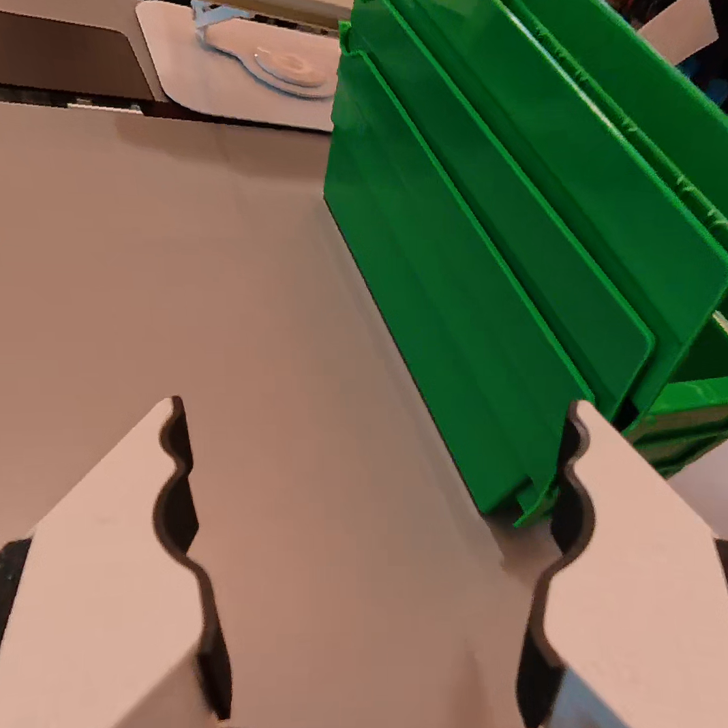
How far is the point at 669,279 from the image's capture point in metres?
0.167

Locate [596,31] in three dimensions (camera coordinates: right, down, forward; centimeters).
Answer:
(11.4, -15.8, 29.6)

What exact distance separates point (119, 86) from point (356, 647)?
1.349 ft

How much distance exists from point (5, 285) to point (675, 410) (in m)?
0.298

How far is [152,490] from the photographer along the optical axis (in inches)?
3.80

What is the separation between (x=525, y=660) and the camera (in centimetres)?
7.0

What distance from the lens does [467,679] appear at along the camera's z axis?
8.36 inches

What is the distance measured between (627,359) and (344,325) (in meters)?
0.188

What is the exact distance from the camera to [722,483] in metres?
0.349

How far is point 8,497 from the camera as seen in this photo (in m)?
0.211

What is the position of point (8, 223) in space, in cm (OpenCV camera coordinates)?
(-18.5, -6.9, 30.8)

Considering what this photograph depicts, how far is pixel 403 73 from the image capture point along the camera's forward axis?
0.970 feet

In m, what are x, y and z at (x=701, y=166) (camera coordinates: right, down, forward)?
(0.144, -0.081, 0.247)

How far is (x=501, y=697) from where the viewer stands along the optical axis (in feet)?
0.691

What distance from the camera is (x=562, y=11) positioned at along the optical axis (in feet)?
1.045
